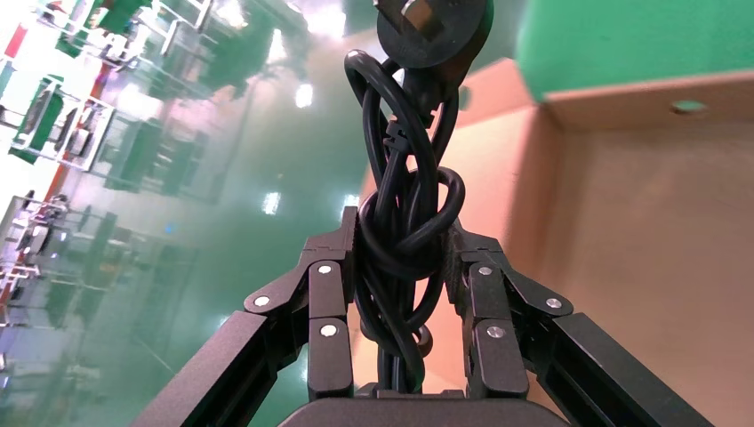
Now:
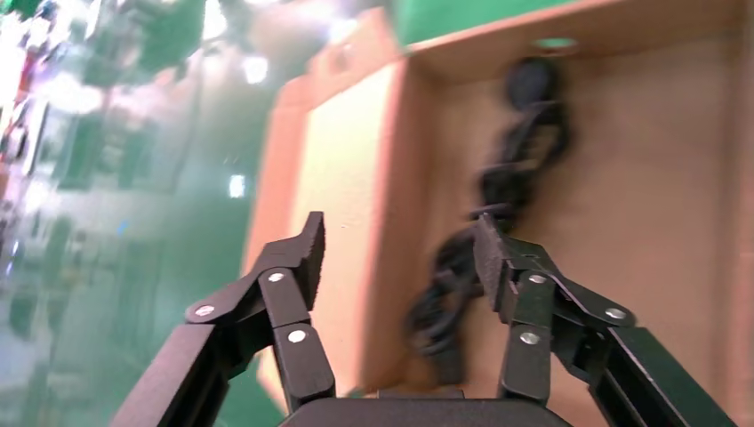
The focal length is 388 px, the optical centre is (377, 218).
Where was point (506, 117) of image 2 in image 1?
[630, 166]
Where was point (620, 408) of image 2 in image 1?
on the gripper
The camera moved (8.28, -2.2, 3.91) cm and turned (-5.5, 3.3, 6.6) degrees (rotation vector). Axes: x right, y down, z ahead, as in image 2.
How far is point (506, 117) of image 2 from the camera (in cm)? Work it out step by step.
In image 1: (630, 166)
Lens distortion: small
Without the rotation = (630, 166) rotated by (5.5, -3.3, -6.6) degrees = (595, 103)
Shift in x = 595 - 506 = 89 px
Pixels from centre = 595 - 377 = 218 px
Depth = (focal length * move right - pixels from centre * move ahead) / shift = (388 * 8.28 - 218 * 3.91) / 89 = (3212.64 - 852.38) / 89 = 2360.26 / 89 = 26.5 cm
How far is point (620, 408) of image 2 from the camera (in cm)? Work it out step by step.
In image 1: it moves with the camera, so can't triangulate
Estimated depth: about 9.5 cm
